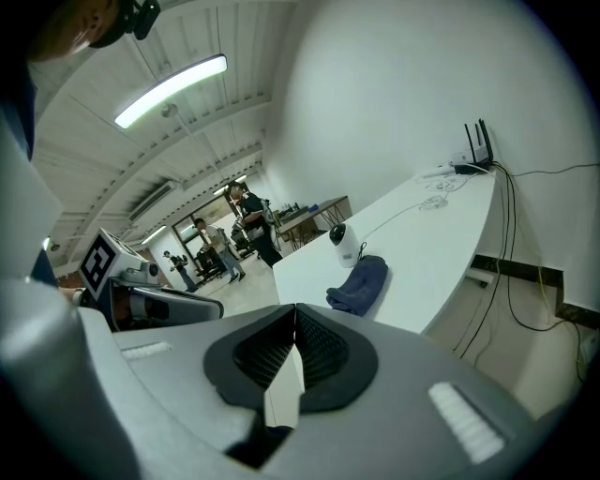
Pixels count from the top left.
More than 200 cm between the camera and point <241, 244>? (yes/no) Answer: yes
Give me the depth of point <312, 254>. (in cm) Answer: Roughly 56.7 cm.
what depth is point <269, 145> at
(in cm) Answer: Approximately 298.8 cm.
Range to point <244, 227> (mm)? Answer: Estimated at 1756 mm.
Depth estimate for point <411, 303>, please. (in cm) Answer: 17.9 cm, roughly.
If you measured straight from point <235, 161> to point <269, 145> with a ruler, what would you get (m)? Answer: Around 1.064 m, point to point.
